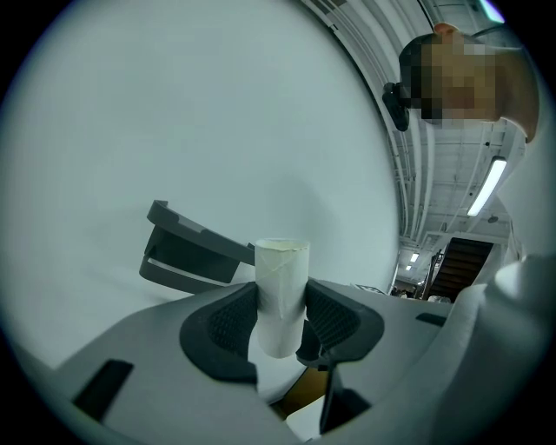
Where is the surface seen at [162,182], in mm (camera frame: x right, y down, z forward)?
(-185, -63, 165)

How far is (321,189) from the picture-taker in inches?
15.74

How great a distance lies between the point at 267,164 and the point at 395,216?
240.3 centimetres

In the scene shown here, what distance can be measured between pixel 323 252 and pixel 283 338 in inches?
15.24

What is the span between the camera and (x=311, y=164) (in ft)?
1.188

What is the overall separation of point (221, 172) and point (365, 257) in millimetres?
947

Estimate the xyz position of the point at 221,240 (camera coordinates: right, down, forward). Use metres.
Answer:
(-0.067, 0.022, 0.144)

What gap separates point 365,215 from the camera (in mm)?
680

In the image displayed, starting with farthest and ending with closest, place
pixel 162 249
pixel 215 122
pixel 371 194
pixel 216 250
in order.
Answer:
pixel 371 194 → pixel 215 122 → pixel 162 249 → pixel 216 250

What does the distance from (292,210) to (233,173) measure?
169 millimetres

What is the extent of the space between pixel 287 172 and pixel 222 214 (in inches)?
7.18

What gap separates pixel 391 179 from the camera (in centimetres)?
126.8

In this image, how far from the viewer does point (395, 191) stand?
61.59 inches

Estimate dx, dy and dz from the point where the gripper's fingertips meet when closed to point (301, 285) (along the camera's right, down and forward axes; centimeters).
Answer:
(0.8, -0.7, -2.2)

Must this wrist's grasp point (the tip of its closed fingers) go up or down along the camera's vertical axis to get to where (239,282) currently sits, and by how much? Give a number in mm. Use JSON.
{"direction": "down", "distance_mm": 78}

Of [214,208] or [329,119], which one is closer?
[214,208]

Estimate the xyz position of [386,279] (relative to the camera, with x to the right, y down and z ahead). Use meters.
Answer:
(2.101, 1.142, 2.025)

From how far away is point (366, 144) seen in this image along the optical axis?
2.156 feet

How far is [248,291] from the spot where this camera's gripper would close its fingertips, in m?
0.041

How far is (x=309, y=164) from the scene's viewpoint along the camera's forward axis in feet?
1.171

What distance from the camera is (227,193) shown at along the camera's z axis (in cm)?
23.3

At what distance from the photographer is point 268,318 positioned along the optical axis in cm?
8.6

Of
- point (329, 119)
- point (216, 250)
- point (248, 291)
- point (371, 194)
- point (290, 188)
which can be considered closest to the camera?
point (248, 291)

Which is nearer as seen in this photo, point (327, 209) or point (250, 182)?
point (250, 182)

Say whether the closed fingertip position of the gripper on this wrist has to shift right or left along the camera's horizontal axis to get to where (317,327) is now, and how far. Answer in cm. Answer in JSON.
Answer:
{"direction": "right", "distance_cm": 2.0}

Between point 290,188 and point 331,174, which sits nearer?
point 290,188
